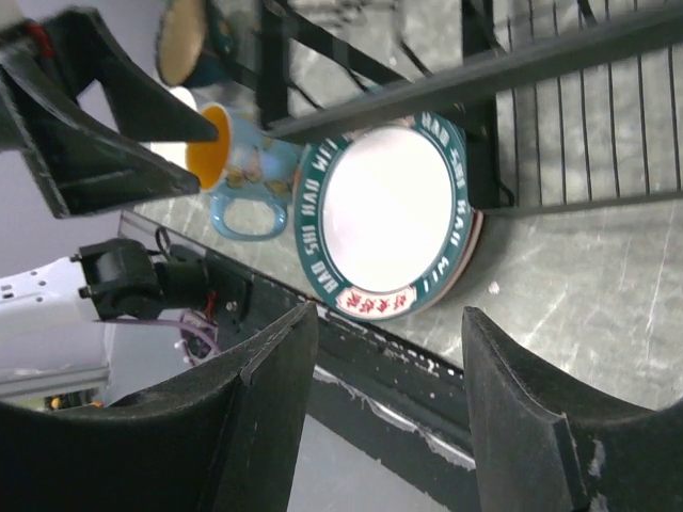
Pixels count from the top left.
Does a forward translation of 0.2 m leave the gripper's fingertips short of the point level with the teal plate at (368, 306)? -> No.
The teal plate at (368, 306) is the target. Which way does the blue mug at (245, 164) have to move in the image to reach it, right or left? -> Right.
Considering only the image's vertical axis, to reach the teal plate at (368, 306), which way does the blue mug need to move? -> Down.
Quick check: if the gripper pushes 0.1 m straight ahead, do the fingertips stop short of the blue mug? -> Yes.
